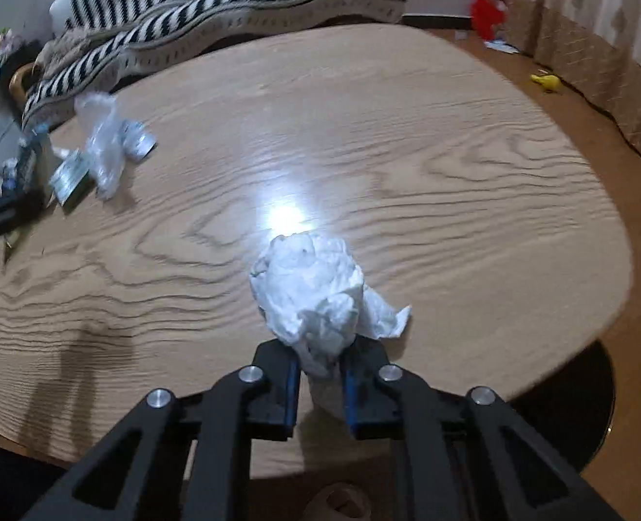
In the actual world, the crumpled white tissue at (x=313, y=286) is how far from the spot at pixel (x=235, y=227)? Measure in meters.

The distance is about 0.10 metres.

Is the crumpled white tissue at (x=313, y=286) more in the foreground than the spot at pixel (x=428, y=172)? True or false?

true

Say which is nearer to the lens: the spot at pixel (x=417, y=426) or the spot at pixel (x=552, y=169).

The spot at pixel (x=417, y=426), by the look of it.

